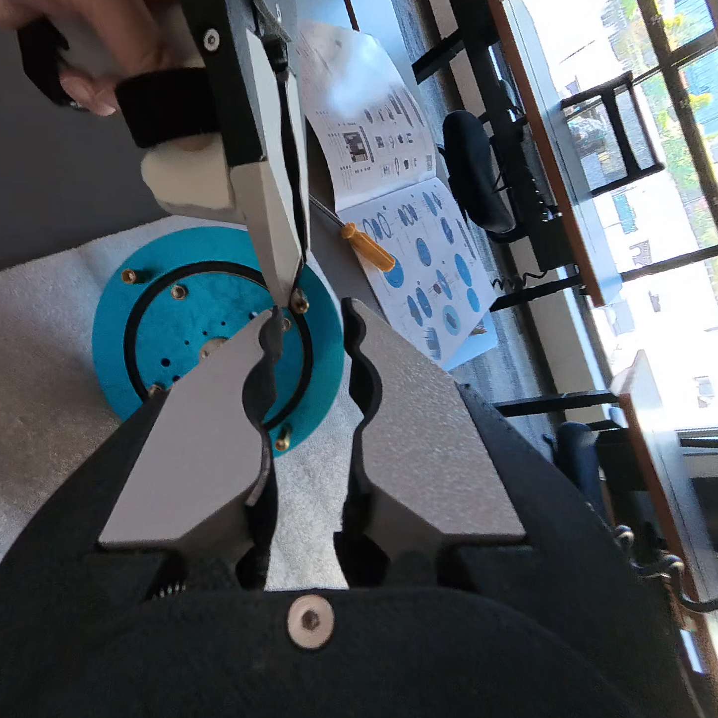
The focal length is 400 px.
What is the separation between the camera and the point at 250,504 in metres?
0.069

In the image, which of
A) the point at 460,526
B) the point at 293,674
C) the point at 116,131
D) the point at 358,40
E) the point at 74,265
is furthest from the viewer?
the point at 358,40

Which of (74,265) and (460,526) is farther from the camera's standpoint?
(74,265)

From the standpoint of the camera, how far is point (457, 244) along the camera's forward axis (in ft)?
1.941

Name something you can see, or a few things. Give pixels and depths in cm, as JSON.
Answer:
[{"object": "open instruction booklet", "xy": [408, 228], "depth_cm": 49.5}, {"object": "yellow-handled screwdriver", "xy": [367, 246], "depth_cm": 39.9}]

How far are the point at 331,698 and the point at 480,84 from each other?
1.644m

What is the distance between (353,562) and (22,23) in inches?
13.57

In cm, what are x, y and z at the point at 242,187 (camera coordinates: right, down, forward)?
(-4.5, -6.5, 14.4)

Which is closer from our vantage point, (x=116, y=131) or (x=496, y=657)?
(x=496, y=657)

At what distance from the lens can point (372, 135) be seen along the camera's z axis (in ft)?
1.487

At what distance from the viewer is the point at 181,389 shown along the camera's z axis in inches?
3.55

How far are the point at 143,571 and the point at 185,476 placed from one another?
17mm

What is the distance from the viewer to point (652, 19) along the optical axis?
2689mm

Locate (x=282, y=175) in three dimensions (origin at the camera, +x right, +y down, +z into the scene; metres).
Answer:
(-0.032, -0.073, 0.153)

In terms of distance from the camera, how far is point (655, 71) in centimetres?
275.2

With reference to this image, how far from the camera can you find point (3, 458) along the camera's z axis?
0.156 metres

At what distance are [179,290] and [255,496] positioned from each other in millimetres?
135

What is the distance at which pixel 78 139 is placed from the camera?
0.208 metres
